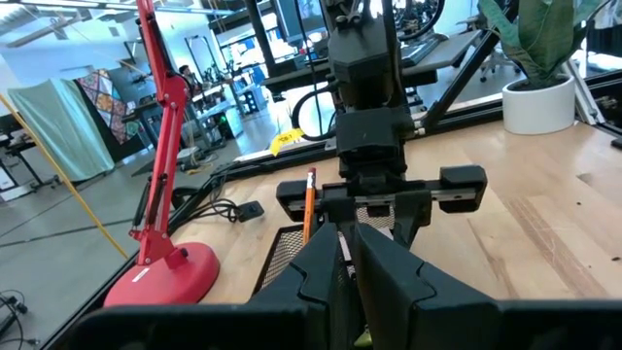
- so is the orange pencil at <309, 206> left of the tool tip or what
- yes
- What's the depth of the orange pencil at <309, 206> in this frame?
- 26.3 cm
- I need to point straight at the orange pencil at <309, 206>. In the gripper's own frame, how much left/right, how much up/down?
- left 1.4 cm / down 5.6 cm
